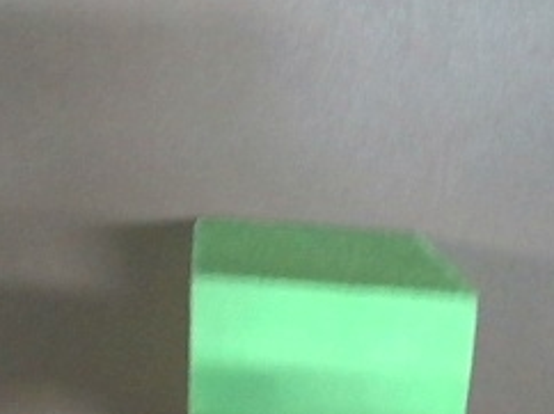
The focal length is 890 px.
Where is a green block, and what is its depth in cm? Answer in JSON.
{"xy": [330, 332], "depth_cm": 18.2}
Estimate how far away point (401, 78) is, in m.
0.233
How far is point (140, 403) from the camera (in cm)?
24.6
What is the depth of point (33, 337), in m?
0.243
